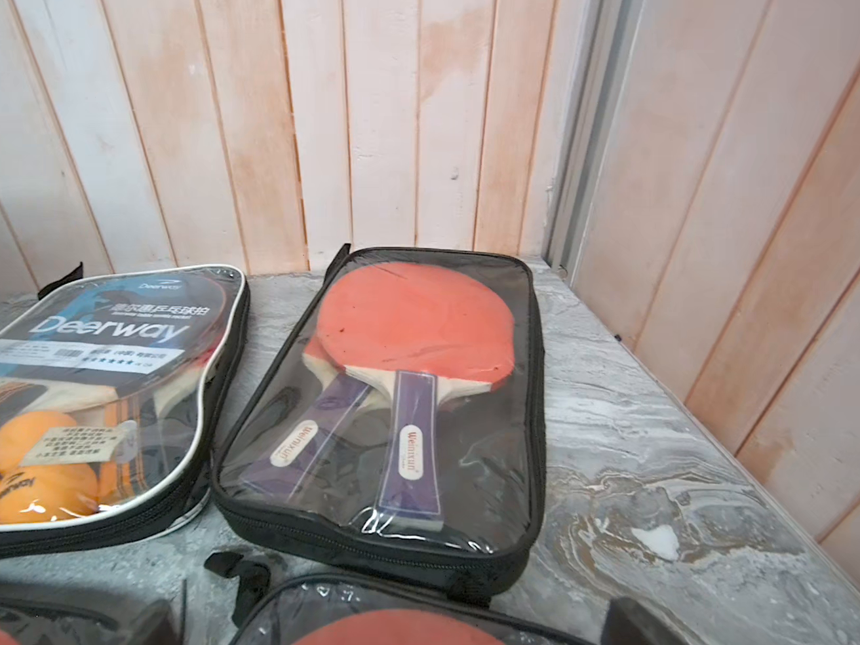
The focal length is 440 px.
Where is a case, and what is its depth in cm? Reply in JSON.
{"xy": [379, 466], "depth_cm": 22.6}
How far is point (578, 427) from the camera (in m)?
0.28
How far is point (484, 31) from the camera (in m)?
0.40
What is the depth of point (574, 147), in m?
0.45
